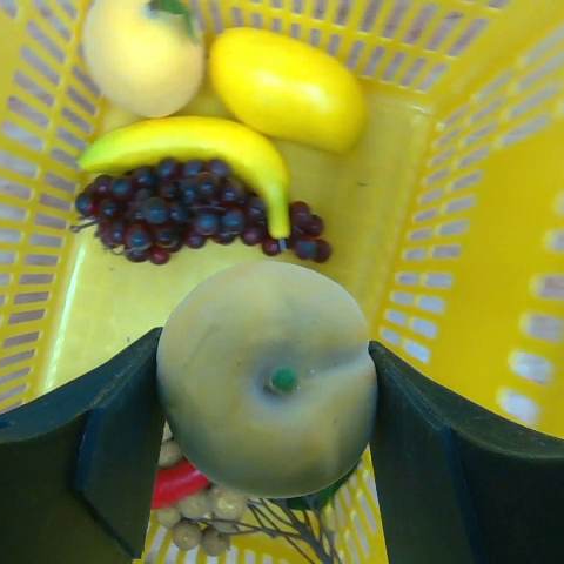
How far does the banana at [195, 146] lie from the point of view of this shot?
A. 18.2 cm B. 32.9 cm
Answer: B.
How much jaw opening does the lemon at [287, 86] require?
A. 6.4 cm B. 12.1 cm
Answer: A.
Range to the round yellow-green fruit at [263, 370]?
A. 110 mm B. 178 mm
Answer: A.
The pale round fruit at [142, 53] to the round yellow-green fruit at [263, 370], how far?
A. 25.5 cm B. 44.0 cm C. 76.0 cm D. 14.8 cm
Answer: A.
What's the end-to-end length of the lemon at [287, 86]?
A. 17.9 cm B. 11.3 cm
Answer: B.
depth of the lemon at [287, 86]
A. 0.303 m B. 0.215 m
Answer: A.
